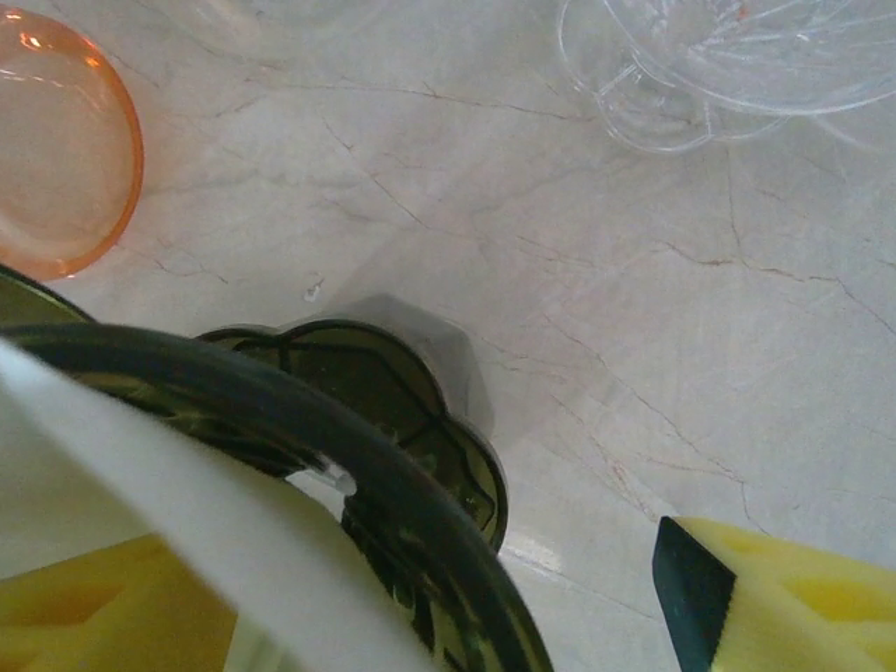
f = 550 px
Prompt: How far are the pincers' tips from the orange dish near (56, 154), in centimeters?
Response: about 24.3 centimeters

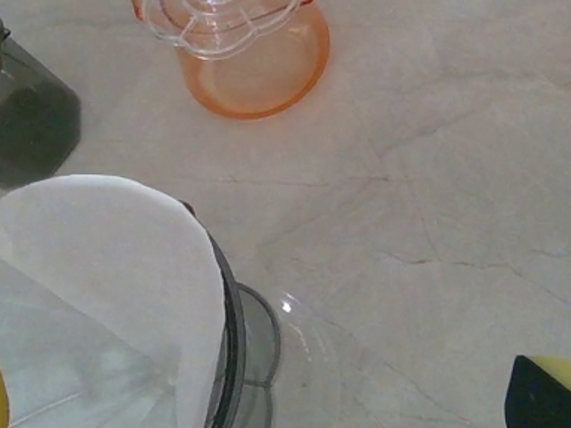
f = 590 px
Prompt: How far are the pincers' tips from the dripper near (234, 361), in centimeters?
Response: about 6.4 centimeters

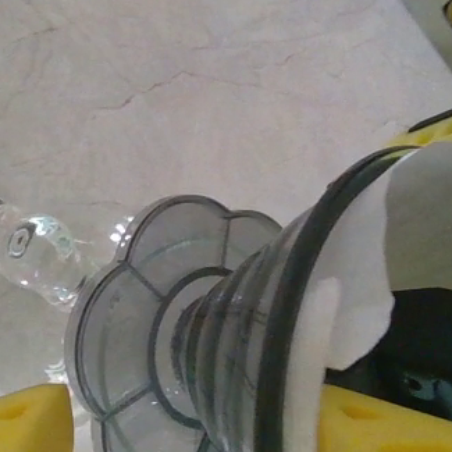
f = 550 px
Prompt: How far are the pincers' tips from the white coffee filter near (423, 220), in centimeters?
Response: about 6.8 centimeters

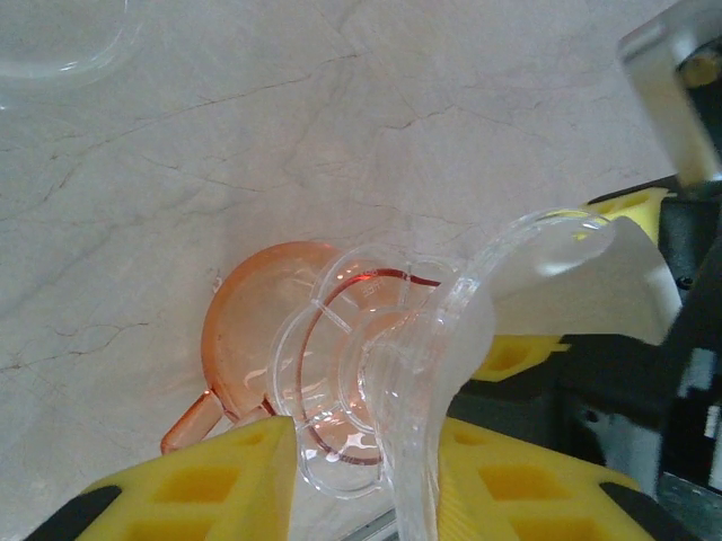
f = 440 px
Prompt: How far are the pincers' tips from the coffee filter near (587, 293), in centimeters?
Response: about 7.0 centimeters

